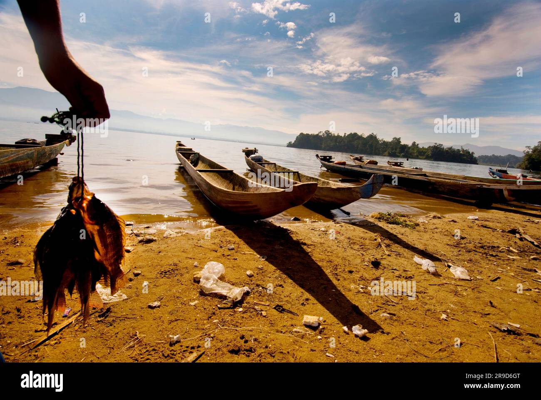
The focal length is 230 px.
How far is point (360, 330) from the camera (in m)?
2.62
